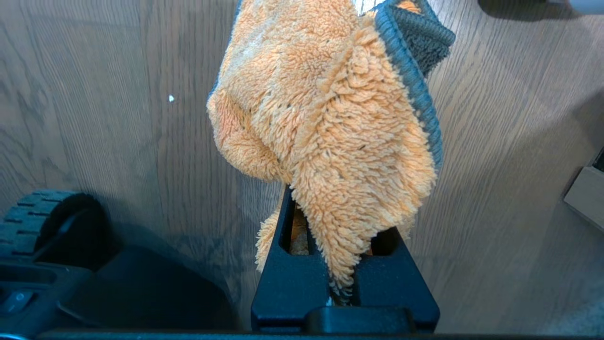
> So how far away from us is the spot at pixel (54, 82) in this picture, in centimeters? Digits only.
39.0
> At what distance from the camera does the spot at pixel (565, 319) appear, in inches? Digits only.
22.8
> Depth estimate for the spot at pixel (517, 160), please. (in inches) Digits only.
17.0
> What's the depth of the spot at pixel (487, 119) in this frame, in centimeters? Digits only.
40.7
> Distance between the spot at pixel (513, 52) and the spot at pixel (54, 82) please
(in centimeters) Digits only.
58.8
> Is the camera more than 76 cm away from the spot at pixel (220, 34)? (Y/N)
N
